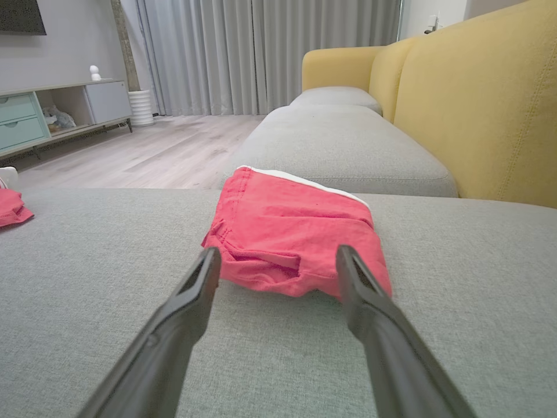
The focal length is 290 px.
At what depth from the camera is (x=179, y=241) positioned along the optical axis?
1.022ft

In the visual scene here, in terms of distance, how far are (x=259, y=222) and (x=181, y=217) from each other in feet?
0.54

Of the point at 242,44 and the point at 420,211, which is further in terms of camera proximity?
the point at 242,44

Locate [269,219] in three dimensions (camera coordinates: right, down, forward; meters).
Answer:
(-0.008, 0.009, 0.242)

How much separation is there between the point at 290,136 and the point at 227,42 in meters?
3.21

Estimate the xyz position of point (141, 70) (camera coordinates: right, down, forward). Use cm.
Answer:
(-163.1, -164.2, 347.5)

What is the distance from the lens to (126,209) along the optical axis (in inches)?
15.71

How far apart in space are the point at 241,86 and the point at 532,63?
3516mm

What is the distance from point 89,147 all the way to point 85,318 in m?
2.75

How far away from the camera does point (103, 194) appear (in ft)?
1.58

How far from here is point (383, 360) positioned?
6.5 centimetres

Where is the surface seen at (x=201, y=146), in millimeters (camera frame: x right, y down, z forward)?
(-618, -502, 2333)

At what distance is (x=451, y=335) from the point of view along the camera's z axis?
198mm

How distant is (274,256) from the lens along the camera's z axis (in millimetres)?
201

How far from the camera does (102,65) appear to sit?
2.96 m

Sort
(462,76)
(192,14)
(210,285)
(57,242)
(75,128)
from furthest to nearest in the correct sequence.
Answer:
1. (192,14)
2. (75,128)
3. (462,76)
4. (57,242)
5. (210,285)

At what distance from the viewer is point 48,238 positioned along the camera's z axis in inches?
13.07

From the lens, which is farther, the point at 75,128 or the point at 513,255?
the point at 75,128

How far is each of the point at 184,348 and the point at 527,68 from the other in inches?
26.37

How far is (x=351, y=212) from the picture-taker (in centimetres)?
27.8

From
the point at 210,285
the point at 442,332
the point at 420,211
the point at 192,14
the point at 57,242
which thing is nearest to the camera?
the point at 210,285

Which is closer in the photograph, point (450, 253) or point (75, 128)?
point (450, 253)

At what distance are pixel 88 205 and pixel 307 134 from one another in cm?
60.2
